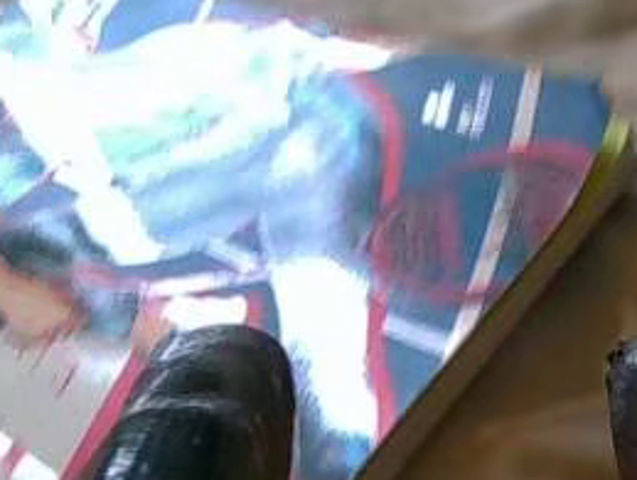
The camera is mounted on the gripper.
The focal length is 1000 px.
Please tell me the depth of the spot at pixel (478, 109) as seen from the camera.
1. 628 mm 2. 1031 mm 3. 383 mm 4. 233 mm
4. 233 mm

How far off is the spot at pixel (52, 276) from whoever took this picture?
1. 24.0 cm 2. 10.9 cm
1. 24.0 cm

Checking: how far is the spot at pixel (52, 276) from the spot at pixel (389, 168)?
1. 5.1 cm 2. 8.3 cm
2. 8.3 cm

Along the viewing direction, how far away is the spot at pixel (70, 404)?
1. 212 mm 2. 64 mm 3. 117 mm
1. 212 mm

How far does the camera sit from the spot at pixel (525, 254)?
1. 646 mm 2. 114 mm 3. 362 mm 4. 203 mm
4. 203 mm

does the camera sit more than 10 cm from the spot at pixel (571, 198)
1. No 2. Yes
2. Yes

